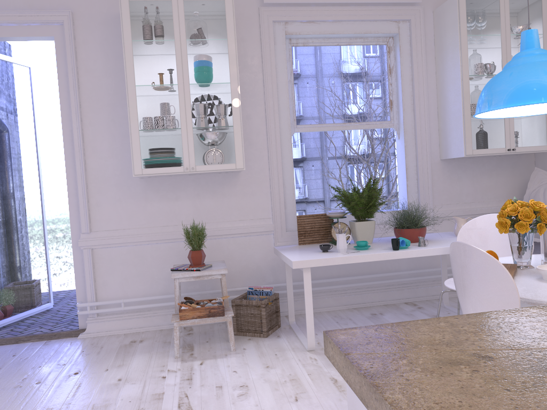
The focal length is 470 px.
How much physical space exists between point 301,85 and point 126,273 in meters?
2.18

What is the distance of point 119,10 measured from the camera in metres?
3.39

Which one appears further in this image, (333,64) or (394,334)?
(333,64)

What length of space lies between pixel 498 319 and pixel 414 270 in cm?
348

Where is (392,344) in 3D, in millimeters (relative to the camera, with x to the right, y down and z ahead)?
(201, 235, 799)

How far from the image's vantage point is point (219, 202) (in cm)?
394

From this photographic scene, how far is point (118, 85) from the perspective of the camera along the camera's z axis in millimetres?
3776

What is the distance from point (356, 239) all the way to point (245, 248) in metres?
0.95

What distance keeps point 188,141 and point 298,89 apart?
1212 millimetres

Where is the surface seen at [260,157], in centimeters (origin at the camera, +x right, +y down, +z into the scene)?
(-11, -40, 398)

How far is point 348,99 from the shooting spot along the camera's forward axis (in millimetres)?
4240

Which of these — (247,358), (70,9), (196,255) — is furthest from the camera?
(70,9)

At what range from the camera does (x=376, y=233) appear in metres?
4.17

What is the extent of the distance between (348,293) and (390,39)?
2.30 meters

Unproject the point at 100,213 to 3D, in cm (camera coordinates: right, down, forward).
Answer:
(-139, 7, 379)

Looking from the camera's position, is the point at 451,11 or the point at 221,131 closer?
the point at 221,131

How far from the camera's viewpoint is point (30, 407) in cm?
256

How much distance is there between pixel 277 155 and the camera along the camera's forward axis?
4005 mm

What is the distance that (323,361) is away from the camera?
2.94m

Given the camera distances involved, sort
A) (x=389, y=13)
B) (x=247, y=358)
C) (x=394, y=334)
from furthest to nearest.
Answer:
1. (x=389, y=13)
2. (x=247, y=358)
3. (x=394, y=334)

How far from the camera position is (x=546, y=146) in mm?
3968

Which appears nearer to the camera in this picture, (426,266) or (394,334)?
(394,334)

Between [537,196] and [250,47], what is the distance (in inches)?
109
